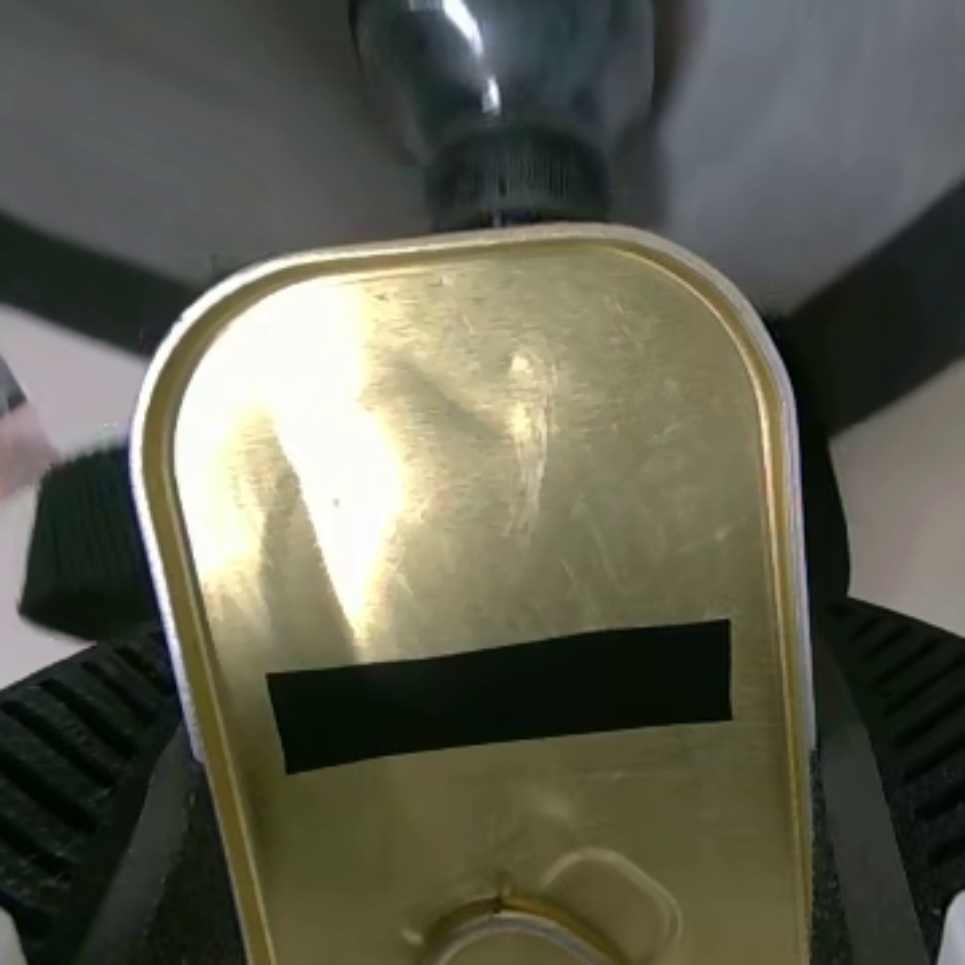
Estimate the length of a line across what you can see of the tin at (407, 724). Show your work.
Real size: about 5.5 cm
Endpoints: (190, 738), (809, 701)
Apparent size = sqrt((809 - 190)^2 + (738 - 701)^2) = 620 px
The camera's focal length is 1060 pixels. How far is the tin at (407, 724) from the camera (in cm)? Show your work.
Distance = focal length * real size / apparent size = 1060 * 5.5 / 620 = 9.4 cm
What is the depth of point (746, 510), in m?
0.093
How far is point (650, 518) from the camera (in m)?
0.093
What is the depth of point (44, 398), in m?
0.262
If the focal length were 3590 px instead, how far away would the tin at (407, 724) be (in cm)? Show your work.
Distance = focal length * real size / apparent size = 3590 * 5.5 / 620 = 31.8 cm
